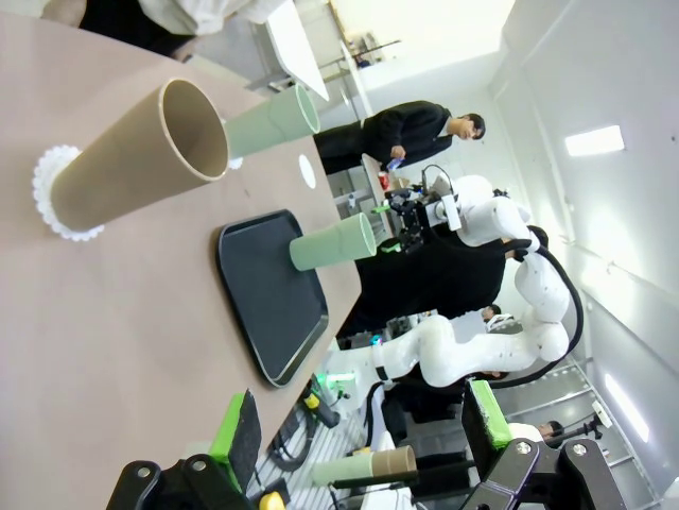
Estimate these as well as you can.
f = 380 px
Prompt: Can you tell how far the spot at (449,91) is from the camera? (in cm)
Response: 433

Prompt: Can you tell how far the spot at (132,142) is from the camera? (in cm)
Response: 24

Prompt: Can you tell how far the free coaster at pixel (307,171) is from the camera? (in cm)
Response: 103

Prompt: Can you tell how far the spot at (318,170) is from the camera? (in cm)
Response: 114

